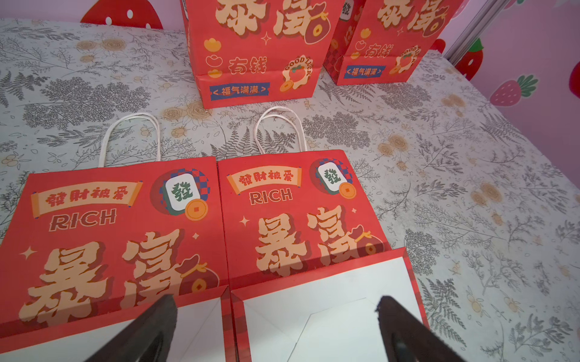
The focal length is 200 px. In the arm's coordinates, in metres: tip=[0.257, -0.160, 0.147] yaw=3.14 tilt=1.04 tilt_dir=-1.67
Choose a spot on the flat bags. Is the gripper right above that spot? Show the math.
Flat bags: at (110, 235)
Spot straight below the gripper: (261, 314)
Error right in the image ~ -0.167 m
Error up in the image ~ 0.070 m
Image right, in the arm's axes = (cos(yaw), sin(yaw)) = (cos(3.14), sin(3.14)) = (-1.000, 0.002)
Image up, in the arm's axes = (-sin(yaw), cos(yaw)) = (-0.002, -1.000)
Move = error right * image right + error up * image up = -0.167 * (-1.000, 0.002) + 0.070 * (-0.002, -1.000) = (0.167, -0.070) m
Goal = tip + move = (0.257, -0.160) + (0.167, -0.070) = (0.424, -0.230) m
Distance to move = sqrt(0.167**2 + (-0.070)**2) = 0.181 m
Lined up (within 0.02 m)? 0.181 >= 0.02, so no
